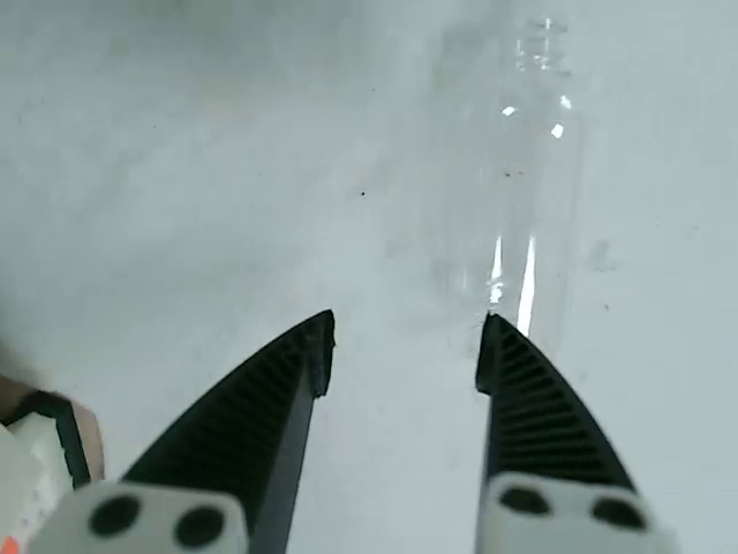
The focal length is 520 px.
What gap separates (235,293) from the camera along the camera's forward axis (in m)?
0.206

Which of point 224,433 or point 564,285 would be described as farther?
point 564,285

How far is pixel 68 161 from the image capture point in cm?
18.2

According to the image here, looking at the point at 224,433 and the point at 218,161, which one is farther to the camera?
the point at 218,161

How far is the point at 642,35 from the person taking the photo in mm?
186

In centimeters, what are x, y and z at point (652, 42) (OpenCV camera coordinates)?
(9.8, -8.5, 18.8)

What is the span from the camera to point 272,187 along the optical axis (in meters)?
0.193

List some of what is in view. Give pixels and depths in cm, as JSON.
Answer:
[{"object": "capless bottle", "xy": [513, 195], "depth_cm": 20.2}]

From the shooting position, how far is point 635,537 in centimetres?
7.0

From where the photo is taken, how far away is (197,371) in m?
0.216

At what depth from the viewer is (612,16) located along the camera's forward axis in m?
0.183

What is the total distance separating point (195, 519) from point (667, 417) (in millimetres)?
239

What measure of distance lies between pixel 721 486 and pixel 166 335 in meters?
0.279

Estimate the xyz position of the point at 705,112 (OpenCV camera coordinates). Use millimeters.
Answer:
(124, -63, 199)

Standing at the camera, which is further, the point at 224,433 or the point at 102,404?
the point at 102,404

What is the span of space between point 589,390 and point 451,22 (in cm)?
16.6

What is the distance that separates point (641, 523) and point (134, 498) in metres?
0.071

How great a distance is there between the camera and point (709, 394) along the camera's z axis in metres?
0.243
